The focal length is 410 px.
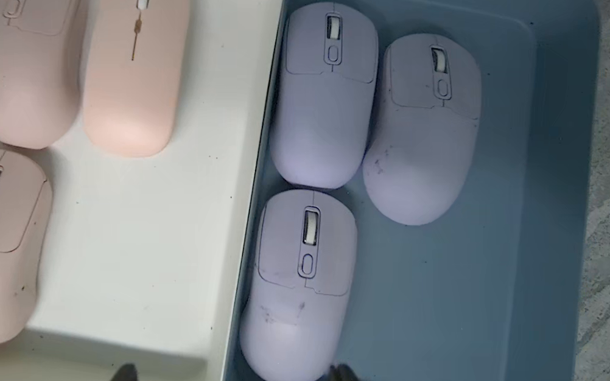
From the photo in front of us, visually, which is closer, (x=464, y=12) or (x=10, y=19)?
(x=10, y=19)

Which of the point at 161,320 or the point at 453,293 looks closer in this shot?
the point at 161,320

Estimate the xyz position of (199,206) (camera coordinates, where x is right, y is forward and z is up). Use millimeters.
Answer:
(-69, 259, -9)

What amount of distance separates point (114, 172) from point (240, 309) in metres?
0.114

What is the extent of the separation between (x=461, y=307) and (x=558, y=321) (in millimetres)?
51

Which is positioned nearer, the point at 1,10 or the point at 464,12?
the point at 1,10

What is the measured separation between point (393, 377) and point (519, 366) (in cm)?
8.0

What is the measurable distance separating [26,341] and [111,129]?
0.443 feet

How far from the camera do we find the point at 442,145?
25.3 centimetres

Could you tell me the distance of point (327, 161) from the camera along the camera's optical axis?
0.827ft

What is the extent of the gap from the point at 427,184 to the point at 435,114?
3.8 cm

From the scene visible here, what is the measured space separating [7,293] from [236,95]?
176 millimetres

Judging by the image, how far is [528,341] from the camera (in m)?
0.298

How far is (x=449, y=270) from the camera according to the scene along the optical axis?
0.294 m

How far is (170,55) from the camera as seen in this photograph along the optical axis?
235mm

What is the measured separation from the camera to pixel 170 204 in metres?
0.255

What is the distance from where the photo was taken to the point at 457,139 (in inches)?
10.05

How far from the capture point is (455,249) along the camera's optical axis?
0.295 metres

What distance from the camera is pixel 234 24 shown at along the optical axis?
0.265 metres

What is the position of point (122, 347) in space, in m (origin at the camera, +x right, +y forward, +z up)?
(-0.115, 0.248, -0.092)

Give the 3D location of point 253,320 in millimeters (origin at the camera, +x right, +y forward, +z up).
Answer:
(-31, 239, -68)
